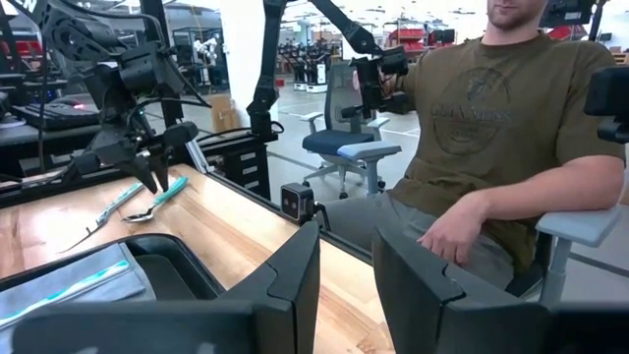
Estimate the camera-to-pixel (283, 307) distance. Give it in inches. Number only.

2.1

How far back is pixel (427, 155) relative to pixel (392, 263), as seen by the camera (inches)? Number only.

23.7

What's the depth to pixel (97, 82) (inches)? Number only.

17.4

